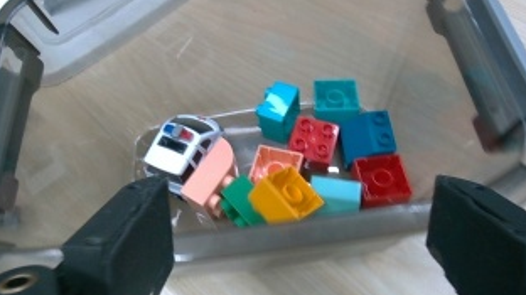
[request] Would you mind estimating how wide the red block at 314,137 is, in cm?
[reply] About 3.3 cm across.
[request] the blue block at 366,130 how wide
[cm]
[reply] 3.5 cm or so.
